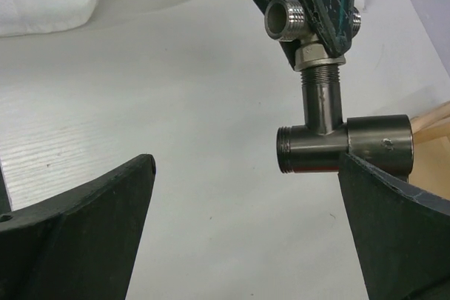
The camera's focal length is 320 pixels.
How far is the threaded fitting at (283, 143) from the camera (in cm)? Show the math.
Actual size ≈ 2.4 cm
Opposite edges: (283, 127), (285, 172)
Size in pixels = √((285 − 283)² + (172 − 127)²) = 45 px
Depth = focal length × actual size / size in pixels = 320 × 2.4 / 45 = 17.1 cm
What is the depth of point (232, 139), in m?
0.367
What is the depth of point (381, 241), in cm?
10.2
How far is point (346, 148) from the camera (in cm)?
15.4
